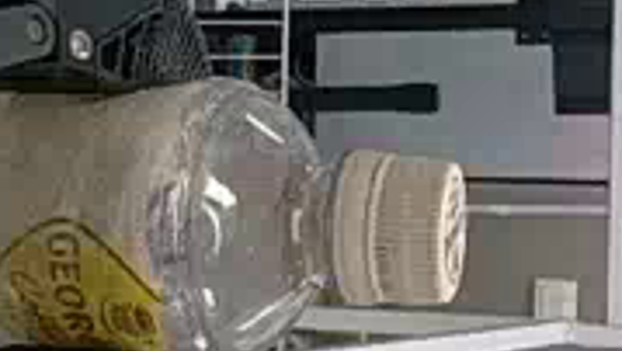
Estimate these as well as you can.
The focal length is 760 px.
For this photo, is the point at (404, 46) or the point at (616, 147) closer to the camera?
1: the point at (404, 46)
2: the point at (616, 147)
2: the point at (616, 147)

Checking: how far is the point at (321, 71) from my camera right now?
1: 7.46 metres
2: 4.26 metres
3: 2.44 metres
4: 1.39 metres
3: 2.44 metres

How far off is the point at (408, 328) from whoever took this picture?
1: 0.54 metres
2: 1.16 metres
1: 0.54 metres

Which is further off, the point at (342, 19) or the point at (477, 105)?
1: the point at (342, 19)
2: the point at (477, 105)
2: the point at (477, 105)

